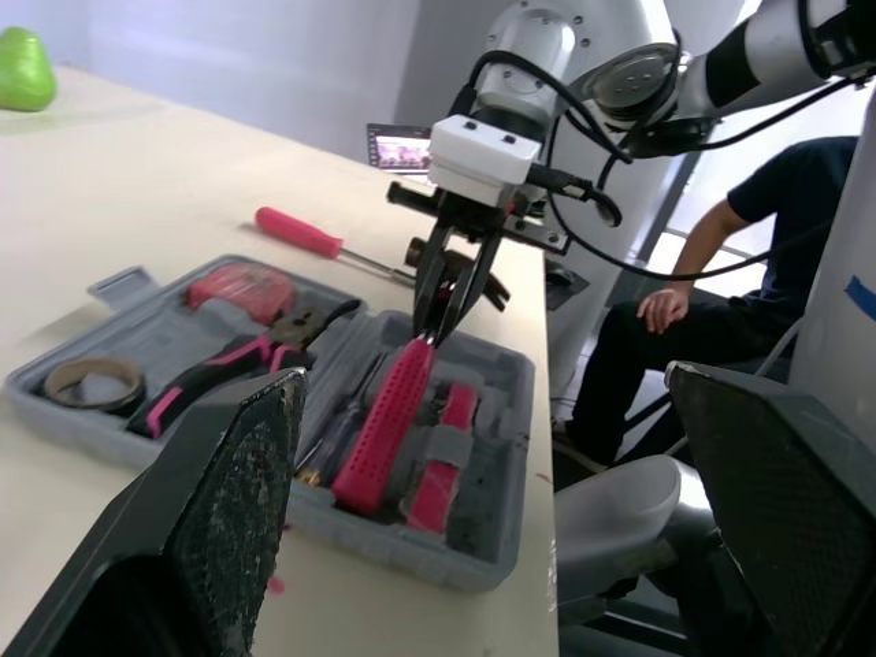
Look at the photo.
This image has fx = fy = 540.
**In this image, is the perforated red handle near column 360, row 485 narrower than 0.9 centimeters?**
No.

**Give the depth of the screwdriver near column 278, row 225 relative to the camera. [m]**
Around 0.498 meters.

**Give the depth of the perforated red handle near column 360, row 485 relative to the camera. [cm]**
Around 23.4 centimeters.

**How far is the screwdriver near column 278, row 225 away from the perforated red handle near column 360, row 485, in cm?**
Around 33.1 centimeters.

